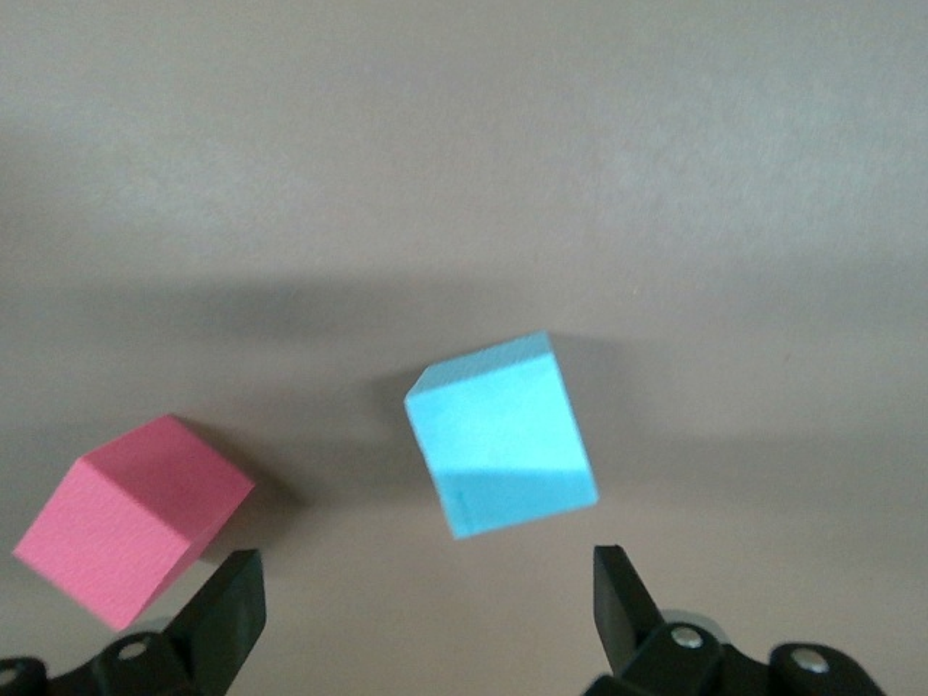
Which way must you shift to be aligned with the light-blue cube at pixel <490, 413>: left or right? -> Should be right.
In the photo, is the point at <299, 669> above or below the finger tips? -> The point at <299, 669> appears below the finger tips in the photo.
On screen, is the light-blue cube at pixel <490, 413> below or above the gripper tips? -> In the photo, the light-blue cube at pixel <490, 413> is above the gripper tips.
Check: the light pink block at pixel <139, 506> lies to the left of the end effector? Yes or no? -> yes
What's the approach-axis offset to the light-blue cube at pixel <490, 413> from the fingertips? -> Approx. 4.9 cm.
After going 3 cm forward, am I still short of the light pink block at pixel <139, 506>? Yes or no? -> yes
